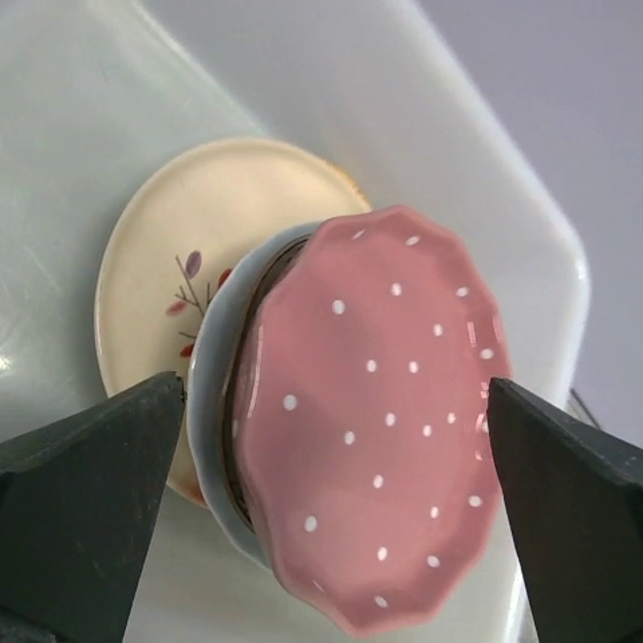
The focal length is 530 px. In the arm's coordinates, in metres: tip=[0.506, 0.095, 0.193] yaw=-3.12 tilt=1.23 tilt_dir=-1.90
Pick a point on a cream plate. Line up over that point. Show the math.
Cream plate: pixel (150, 288)
Spot straight below the gripper: (205, 397)
Offset right in the image ≈ -0.005 m
Offset up in the image ≈ 0.053 m
Image right, in the arm's axes = (cos(yaw), sin(yaw)) = (cos(-3.12), sin(-3.12)) = (-1.000, -0.022)
Image up, in the arm's axes = (-sin(yaw), cos(yaw)) = (0.022, -1.000)
Move = offset right · image right + offset up · image up = -0.005 · (-1.000, -0.022) + 0.053 · (0.022, -1.000) = (0.006, -0.053) m
Target = tip + move = (0.506, 0.095) + (0.006, -0.053) = (0.512, 0.042) m
Length of the move = √(0.006² + (-0.053)²) = 0.053 m
Lined up already (within 0.02 m)? 0.053 ≥ 0.02, so no
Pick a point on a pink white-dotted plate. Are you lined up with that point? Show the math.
Pink white-dotted plate: pixel (371, 409)
Spot straight below the gripper: (205, 397)
Offset right in the image ≈ 0.081 m
Offset up in the image ≈ -0.002 m
Image right, in the arm's axes = (cos(yaw), sin(yaw)) = (cos(-3.12), sin(-3.12)) = (-1.000, -0.022)
Image up, in the arm's axes = (-sin(yaw), cos(yaw)) = (0.022, -1.000)
Move = offset right · image right + offset up · image up = 0.081 · (-1.000, -0.022) + (-0.002) · (0.022, -1.000) = (-0.081, 0.000) m
Target = tip + move = (0.506, 0.095) + (-0.081, 0.000) = (0.425, 0.095) m
Length of the move = √((-0.081)² + 0.000²) = 0.081 m
Lined up (within 0.02 m)? 0.081 ≥ 0.02, so no
